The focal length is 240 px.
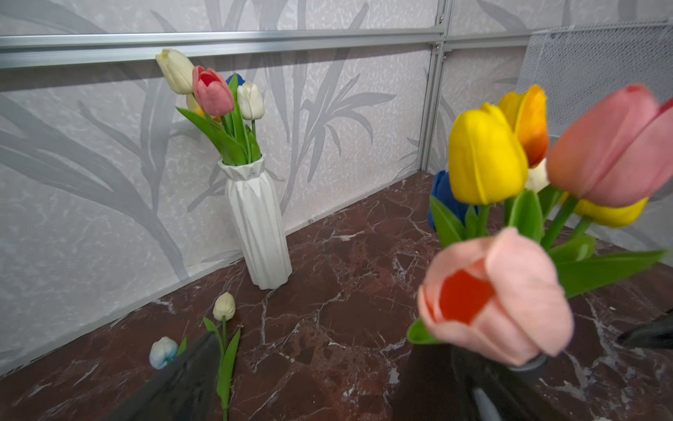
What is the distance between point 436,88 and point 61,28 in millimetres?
825

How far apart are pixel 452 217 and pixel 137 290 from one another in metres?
0.595

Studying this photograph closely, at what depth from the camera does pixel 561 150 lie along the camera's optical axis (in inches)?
4.65

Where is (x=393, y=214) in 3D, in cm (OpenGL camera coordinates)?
(15.9, -1.1, -64.4)

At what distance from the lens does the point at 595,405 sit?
29.5 cm

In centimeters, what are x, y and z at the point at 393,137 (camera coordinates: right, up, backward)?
(19.0, 22.0, -76.7)

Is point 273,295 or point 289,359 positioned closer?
point 289,359

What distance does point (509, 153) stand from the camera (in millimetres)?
112

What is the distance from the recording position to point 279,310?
16.84 inches

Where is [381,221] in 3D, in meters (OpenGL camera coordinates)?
(0.122, -0.029, -0.620)

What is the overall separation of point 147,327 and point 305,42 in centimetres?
56.6

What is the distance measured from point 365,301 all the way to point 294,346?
5.55 inches

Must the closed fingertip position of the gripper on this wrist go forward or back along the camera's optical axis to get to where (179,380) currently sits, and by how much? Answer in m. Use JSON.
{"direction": "back", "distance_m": 0.022}

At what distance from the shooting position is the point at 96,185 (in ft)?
1.245

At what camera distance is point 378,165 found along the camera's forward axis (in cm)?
77.1

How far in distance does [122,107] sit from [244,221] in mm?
248

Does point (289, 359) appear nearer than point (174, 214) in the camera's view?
Yes

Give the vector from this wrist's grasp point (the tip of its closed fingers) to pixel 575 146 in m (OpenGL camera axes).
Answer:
(0.114, 0.079, -0.017)

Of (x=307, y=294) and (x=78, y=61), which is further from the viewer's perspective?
(x=307, y=294)

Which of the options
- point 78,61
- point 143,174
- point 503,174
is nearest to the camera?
point 503,174

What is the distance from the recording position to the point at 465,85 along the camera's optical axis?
69.7 cm

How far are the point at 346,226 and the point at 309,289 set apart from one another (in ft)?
0.660

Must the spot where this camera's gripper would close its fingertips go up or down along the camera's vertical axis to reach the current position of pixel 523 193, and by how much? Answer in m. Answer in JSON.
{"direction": "up", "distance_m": 0.059}

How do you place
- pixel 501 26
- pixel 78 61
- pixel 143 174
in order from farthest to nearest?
pixel 501 26, pixel 143 174, pixel 78 61

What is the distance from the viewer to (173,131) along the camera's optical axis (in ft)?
1.361

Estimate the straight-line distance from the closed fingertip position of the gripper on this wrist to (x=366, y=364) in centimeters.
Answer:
30.4

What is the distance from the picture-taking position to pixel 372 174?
77.4 centimetres
